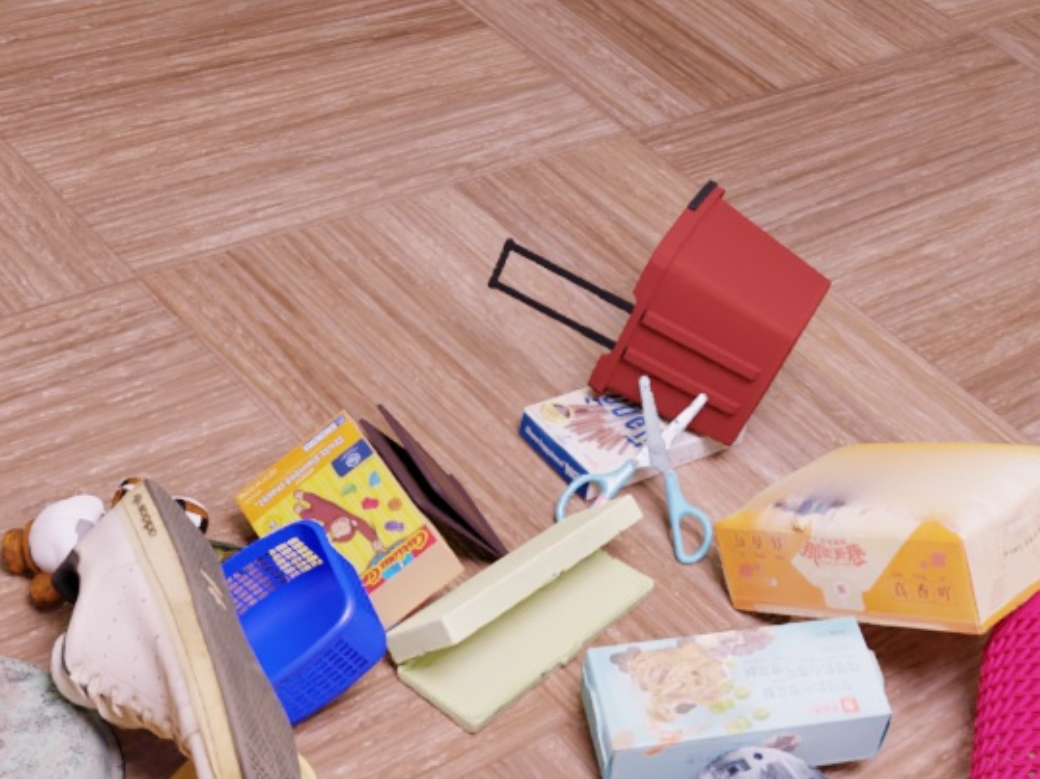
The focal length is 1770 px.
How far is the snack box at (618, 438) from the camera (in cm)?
126.6
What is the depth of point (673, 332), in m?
1.17
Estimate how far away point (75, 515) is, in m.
1.03
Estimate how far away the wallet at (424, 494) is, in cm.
113.5
